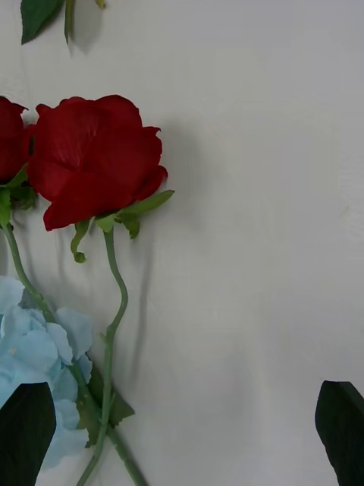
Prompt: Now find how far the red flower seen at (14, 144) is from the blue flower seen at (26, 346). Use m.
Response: 0.127m

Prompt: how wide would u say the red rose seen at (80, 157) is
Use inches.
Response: 3.0in

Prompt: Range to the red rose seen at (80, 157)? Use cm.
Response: 14.9cm

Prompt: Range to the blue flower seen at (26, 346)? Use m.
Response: 0.190m

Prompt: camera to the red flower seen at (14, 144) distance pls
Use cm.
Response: 18.1cm

